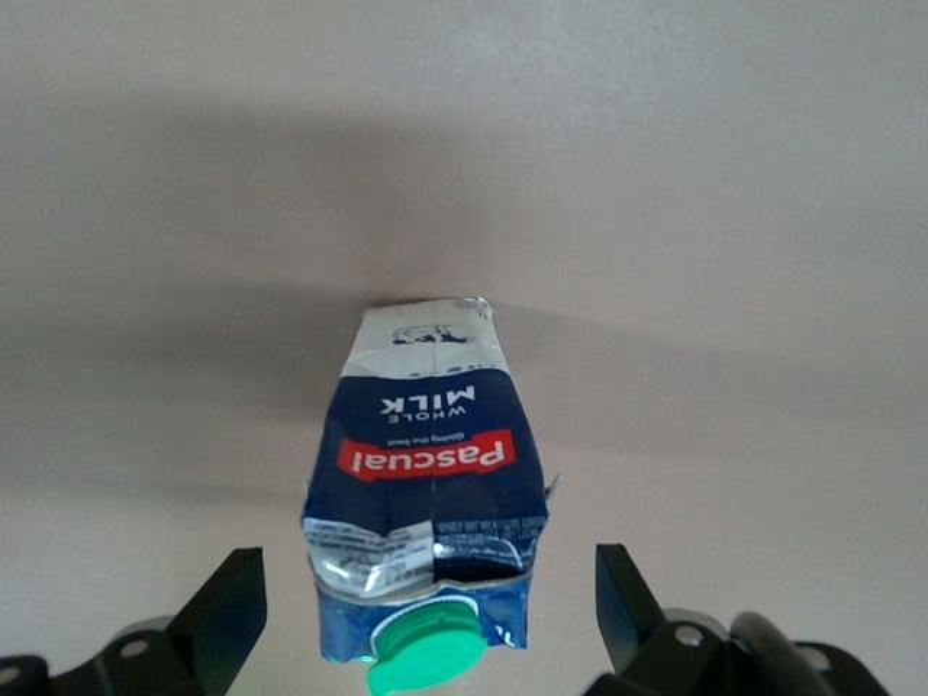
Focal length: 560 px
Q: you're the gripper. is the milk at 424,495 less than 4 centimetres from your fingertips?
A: Yep
